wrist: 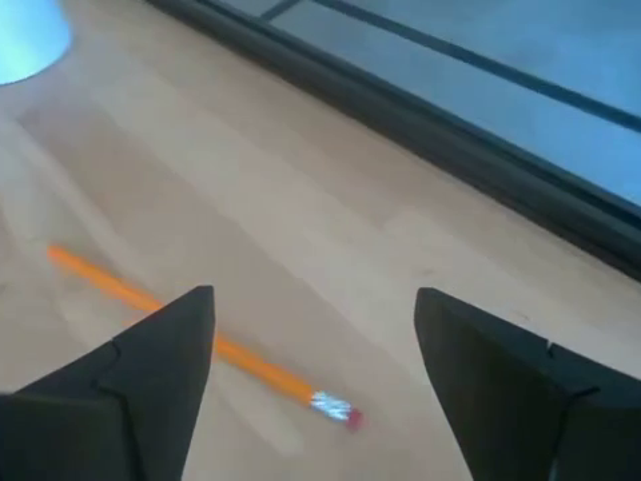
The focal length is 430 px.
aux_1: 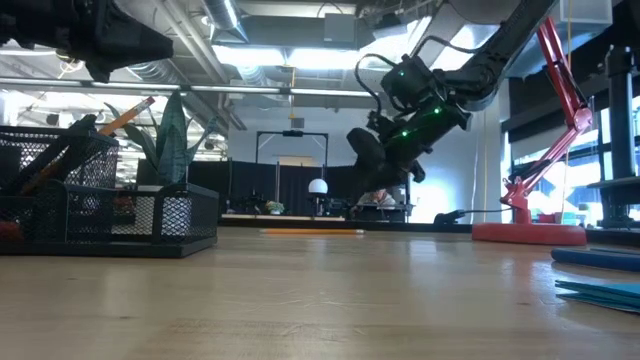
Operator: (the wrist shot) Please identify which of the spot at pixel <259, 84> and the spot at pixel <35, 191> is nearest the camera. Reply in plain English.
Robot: The spot at pixel <35, 191> is the nearer one.
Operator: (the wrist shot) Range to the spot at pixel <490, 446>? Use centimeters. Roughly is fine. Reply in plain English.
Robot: Around 8 cm.
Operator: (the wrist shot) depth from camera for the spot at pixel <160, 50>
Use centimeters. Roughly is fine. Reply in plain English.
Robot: Estimated at 33 cm.
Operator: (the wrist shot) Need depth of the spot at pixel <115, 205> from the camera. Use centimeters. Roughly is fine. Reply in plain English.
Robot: Around 24 cm.
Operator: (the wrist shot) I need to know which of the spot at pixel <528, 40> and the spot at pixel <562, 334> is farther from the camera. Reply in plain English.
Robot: The spot at pixel <528, 40> is the more distant one.
